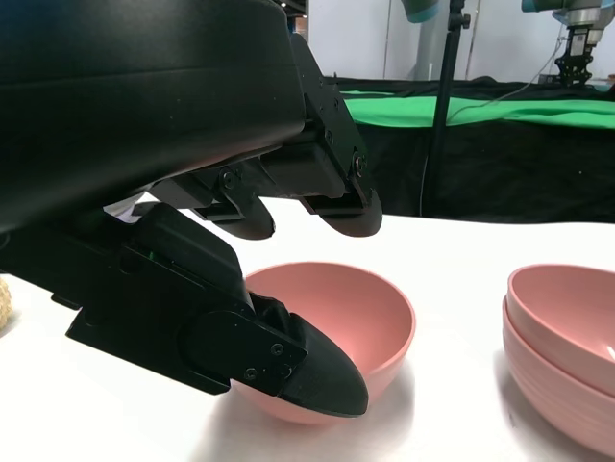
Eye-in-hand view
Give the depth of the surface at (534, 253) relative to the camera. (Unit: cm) 44.1 centimeters
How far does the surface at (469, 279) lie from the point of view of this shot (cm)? 38.2 centimeters
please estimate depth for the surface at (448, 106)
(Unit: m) 0.754 meters
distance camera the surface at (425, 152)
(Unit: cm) 79.5 centimeters
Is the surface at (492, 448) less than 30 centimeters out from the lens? yep
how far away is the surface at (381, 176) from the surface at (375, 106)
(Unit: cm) 14.5 centimeters
